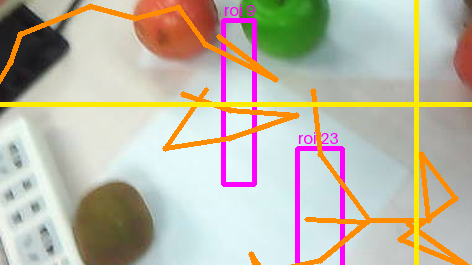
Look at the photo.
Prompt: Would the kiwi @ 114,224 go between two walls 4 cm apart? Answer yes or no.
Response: no

